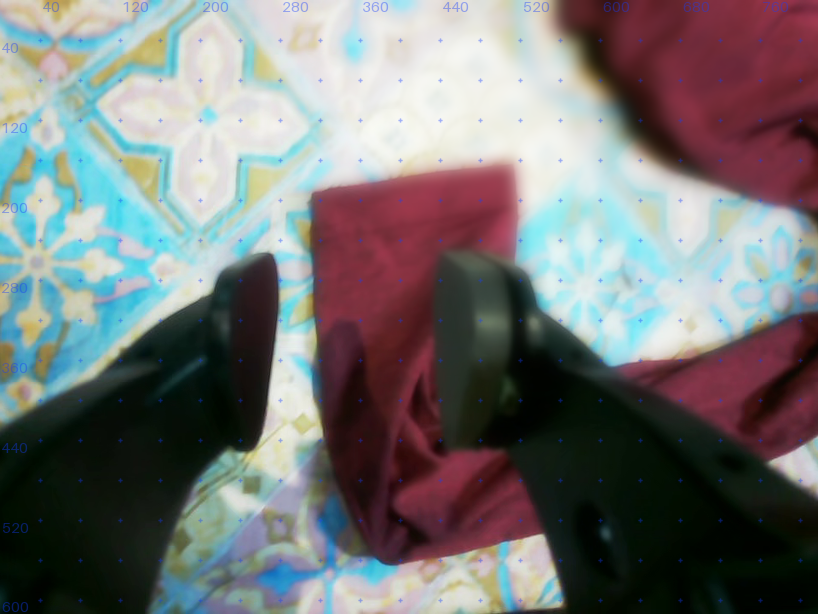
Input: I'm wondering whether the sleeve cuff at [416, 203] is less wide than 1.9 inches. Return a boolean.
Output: true
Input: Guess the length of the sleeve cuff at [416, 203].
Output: about 4 inches
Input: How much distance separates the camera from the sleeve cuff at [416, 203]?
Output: about 8 inches
